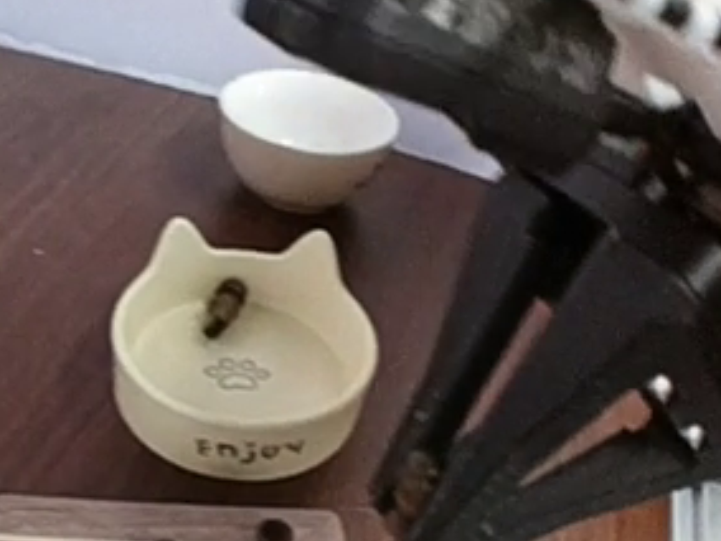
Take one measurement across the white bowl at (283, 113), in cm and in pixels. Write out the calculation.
Actual size: about 10.7 cm
Opposite edges: (224, 140), (394, 140)
Size in pixels = 394 - 224 = 170 px
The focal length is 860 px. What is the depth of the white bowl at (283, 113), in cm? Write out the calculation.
Depth = focal length * actual size / size in pixels = 860 * 10.7 / 170 = 54.1 cm
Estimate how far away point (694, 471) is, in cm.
16.8
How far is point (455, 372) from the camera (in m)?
0.17
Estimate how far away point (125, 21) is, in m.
0.72
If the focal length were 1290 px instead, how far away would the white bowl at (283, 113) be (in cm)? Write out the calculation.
Depth = focal length * actual size / size in pixels = 1290 * 10.7 / 170 = 81.2 cm
